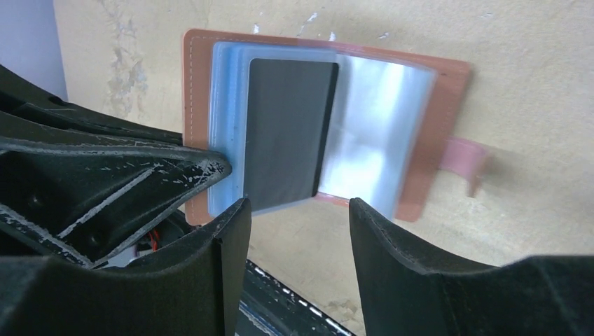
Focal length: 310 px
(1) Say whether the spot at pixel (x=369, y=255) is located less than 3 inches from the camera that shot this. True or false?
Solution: False.
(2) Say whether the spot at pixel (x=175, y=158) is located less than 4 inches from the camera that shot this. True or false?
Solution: False.
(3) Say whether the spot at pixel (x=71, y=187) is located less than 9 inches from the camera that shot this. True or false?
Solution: True.
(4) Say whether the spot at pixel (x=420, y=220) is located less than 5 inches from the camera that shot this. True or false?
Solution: False.
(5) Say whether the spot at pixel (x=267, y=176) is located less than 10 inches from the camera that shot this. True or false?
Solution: True.
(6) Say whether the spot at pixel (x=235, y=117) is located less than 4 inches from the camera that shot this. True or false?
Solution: False.
